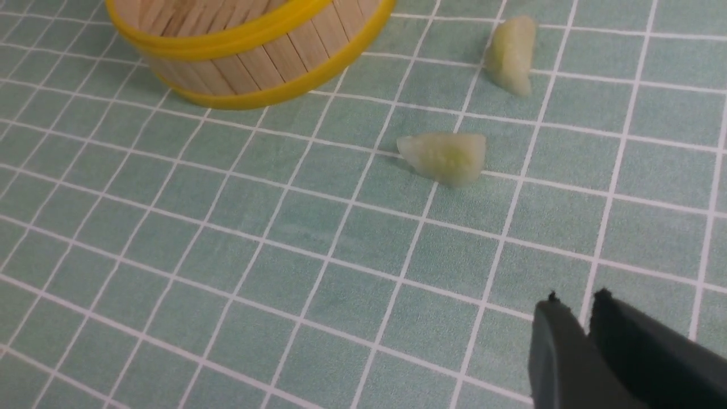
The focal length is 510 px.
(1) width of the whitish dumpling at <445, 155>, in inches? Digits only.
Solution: 1.2
